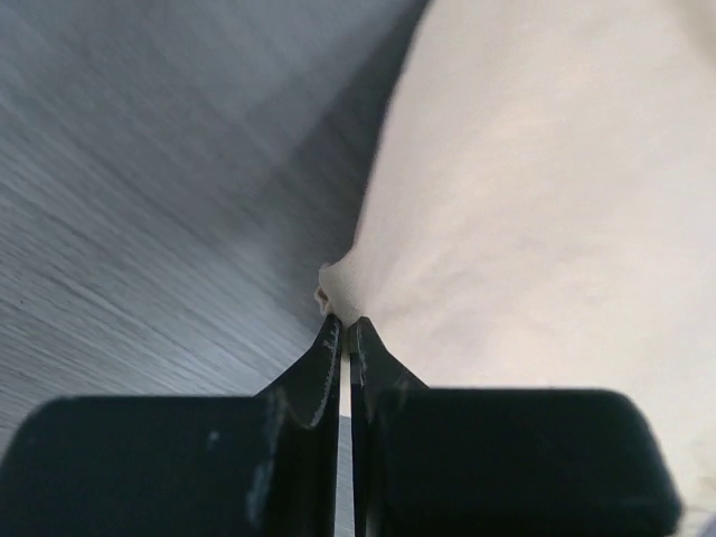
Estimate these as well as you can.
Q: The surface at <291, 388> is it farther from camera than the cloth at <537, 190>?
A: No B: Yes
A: A
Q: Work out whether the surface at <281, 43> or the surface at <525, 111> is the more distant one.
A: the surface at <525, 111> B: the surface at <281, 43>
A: A
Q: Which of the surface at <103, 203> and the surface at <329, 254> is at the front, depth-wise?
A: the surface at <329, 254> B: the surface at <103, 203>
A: B
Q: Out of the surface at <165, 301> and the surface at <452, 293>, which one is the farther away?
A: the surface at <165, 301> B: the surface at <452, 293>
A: B
